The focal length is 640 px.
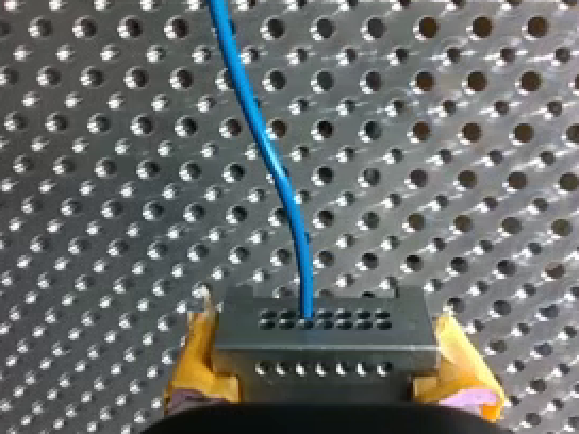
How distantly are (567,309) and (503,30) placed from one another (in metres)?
0.125

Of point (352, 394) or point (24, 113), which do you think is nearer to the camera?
point (352, 394)

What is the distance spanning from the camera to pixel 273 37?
263 mm

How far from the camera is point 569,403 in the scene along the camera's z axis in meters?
0.297

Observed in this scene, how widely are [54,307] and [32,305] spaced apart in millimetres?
11

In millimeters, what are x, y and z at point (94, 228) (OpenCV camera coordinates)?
(-94, 6, 314)

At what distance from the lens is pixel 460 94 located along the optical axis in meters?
0.255

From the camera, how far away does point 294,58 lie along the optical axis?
26.4cm

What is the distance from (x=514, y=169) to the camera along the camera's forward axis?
261mm

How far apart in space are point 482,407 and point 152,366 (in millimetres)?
244

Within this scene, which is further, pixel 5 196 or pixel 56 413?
pixel 56 413

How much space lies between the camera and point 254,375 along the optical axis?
5.07 inches

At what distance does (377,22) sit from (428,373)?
166 mm

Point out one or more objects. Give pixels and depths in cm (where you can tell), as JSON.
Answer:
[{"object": "blue cable", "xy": [273, 152]}, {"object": "grey connector", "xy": [320, 341], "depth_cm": 12.6}]

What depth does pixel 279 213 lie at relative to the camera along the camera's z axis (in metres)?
0.294

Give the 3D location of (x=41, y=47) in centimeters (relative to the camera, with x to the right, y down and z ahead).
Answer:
(-10.5, -7.2, 28.2)

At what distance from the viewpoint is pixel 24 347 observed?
35.0 cm

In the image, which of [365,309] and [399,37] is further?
[399,37]
